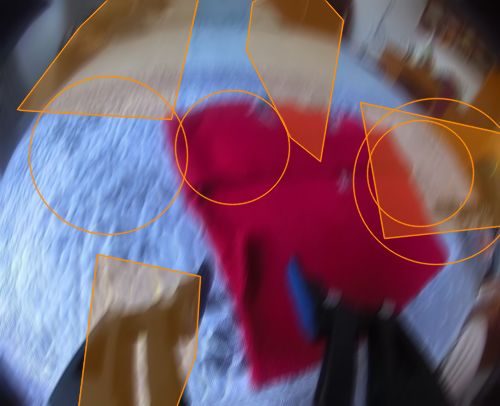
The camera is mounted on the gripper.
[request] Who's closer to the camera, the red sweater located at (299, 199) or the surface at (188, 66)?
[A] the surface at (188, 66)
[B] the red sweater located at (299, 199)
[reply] B
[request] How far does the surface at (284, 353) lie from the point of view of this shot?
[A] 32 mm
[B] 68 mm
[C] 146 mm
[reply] C
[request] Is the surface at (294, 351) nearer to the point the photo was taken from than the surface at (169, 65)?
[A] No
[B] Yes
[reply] B
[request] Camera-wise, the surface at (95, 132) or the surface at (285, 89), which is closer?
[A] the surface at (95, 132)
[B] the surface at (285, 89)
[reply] A
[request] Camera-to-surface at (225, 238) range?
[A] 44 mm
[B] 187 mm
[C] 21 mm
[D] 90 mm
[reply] B
